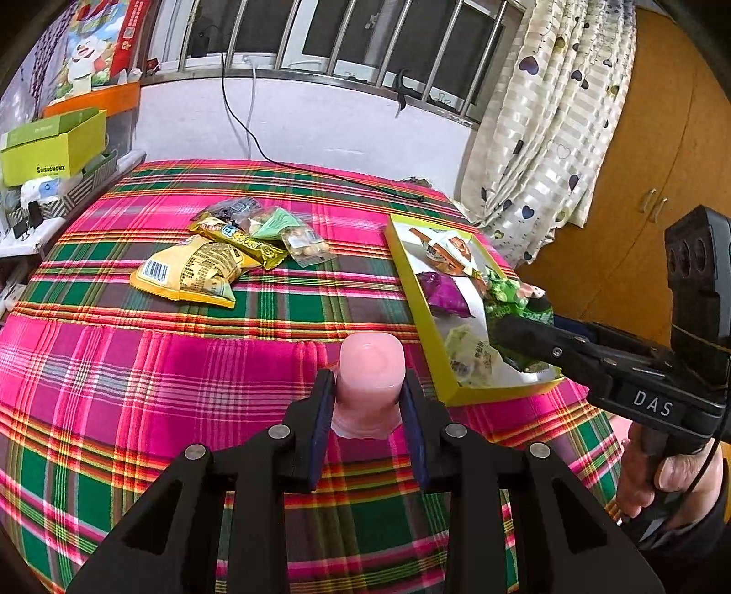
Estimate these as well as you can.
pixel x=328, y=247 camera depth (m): 0.329
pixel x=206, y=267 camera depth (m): 0.196
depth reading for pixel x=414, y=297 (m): 0.289
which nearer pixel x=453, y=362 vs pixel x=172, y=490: pixel x=172, y=490
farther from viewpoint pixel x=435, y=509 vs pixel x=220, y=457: pixel x=435, y=509
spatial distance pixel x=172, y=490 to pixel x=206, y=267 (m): 0.183
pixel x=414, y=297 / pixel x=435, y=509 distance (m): 0.203
